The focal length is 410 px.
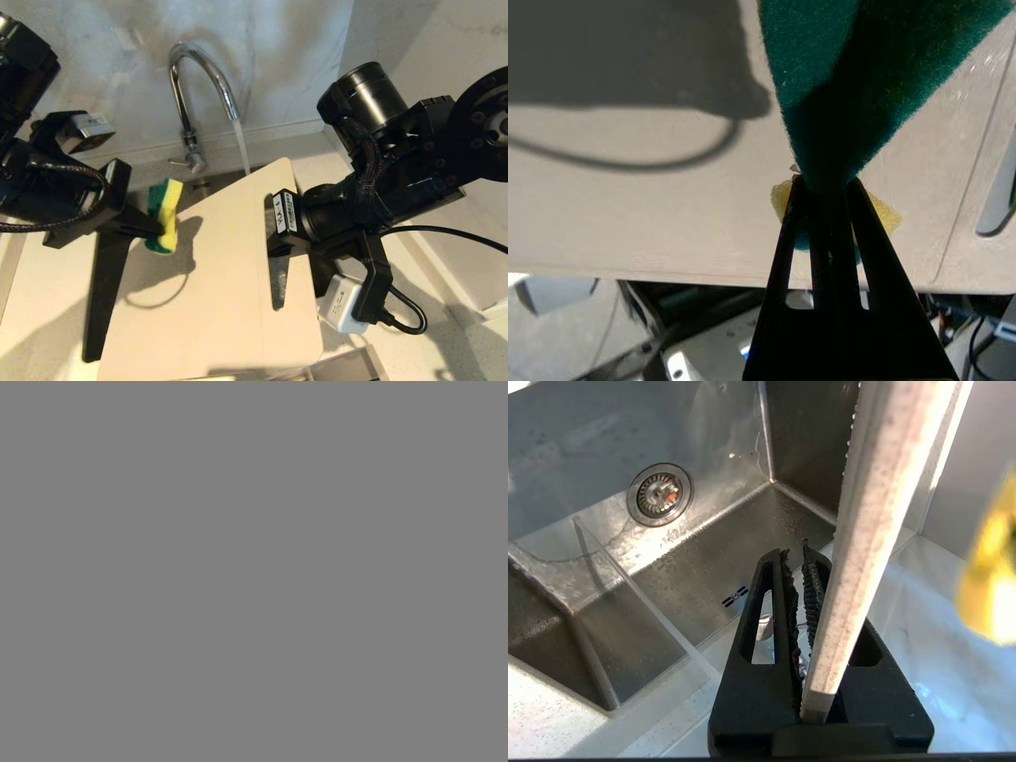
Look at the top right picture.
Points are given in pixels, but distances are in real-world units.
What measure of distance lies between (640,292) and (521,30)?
56.0cm

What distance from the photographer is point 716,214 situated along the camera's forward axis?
0.246 meters

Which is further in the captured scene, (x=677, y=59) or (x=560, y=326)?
(x=560, y=326)

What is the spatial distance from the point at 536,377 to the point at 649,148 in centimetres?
155.4

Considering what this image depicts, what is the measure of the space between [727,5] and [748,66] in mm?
28

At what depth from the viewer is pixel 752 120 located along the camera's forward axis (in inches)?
8.22

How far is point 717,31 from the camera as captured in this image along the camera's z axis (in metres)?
0.185

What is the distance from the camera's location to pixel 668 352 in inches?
18.42

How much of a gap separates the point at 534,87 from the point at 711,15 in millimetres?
96

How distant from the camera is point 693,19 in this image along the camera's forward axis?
0.182m

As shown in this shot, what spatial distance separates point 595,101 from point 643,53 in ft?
0.120

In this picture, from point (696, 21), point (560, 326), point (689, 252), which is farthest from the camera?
point (560, 326)

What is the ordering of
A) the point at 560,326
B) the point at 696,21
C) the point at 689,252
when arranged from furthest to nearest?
the point at 560,326 > the point at 689,252 > the point at 696,21

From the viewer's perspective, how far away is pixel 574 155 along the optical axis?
227 millimetres

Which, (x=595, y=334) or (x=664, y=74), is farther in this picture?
(x=595, y=334)

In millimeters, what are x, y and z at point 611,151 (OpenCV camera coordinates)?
(-81, -21, 225)

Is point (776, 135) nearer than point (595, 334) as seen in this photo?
Yes

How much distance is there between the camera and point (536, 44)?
19.3cm

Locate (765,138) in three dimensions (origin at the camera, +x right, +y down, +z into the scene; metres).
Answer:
(0.002, -0.027, 0.215)

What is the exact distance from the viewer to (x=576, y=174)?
0.235m

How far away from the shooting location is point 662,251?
0.267 meters

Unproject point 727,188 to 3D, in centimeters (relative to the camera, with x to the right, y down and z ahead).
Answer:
(-2.0, -0.1, 23.5)

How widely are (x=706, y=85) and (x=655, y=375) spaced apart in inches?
14.55
